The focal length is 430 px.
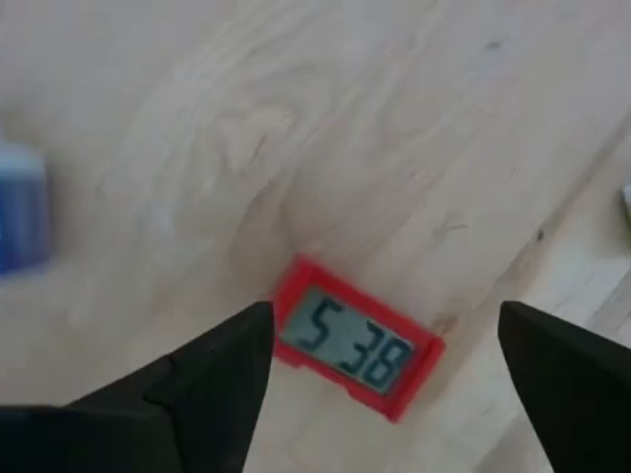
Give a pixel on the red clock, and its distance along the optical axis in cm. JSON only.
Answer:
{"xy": [358, 355], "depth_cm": 14.6}

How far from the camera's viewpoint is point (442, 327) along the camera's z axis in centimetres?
16.4

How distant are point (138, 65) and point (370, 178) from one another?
83 millimetres

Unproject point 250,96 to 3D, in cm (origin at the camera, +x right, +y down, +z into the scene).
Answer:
(-2.1, -4.6, 14.3)

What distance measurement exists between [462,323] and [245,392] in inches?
4.26

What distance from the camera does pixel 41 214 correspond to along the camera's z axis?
0.426 feet

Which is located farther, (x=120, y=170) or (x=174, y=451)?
(x=120, y=170)

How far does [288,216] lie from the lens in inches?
5.90

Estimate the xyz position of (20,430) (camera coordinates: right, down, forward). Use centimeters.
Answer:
(-2.5, 1.6, 3.7)

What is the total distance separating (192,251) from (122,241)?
0.072 ft

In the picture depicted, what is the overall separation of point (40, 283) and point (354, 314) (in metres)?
0.101

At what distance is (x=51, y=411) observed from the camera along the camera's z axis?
0.129 ft

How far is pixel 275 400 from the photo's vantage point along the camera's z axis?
157mm

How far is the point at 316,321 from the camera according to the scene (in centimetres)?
14.4

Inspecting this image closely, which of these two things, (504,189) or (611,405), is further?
(504,189)

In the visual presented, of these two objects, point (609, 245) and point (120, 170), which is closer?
point (120, 170)

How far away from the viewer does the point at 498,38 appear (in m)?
0.155

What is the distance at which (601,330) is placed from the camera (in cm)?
17.7
